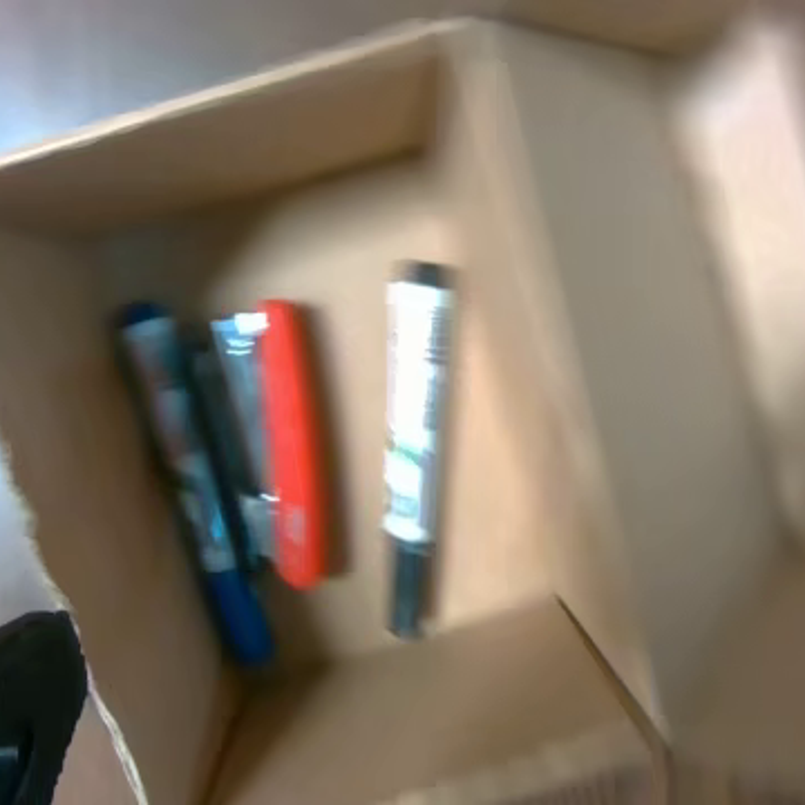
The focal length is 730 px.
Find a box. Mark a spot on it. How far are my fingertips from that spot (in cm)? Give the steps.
Where the fingertips would meet: at (428, 666), depth ≈ 9.5 cm
Box: at (468, 712), depth ≈ 22.9 cm
Ahead = object depth - fingertip depth = 22.9 - 9.5 = 13.4 cm
Right of the fingertips ≈ 1.3 cm
Down from the fingertips ≈ 6.4 cm
Distance = √(ahead² + right² + down²) = √(13.4² + 1.3² + 6.4²) = 14.9 cm
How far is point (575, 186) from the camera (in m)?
0.204
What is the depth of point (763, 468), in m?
0.291
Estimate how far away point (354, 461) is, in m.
0.280
